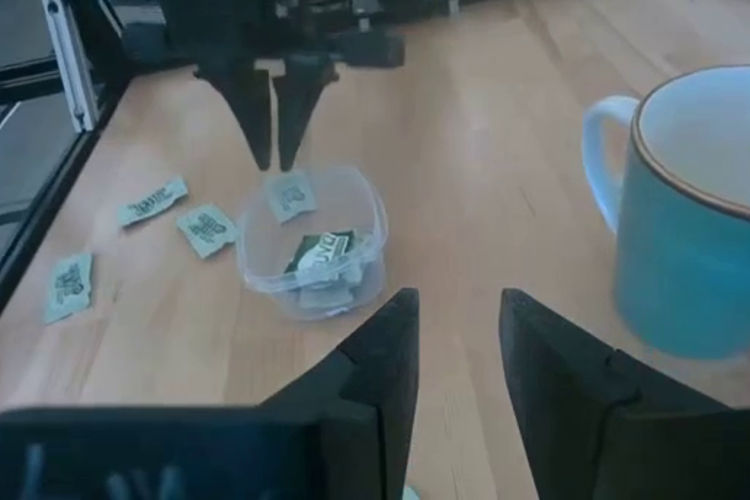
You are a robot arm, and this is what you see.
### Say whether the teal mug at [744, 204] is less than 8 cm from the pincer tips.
Nope.

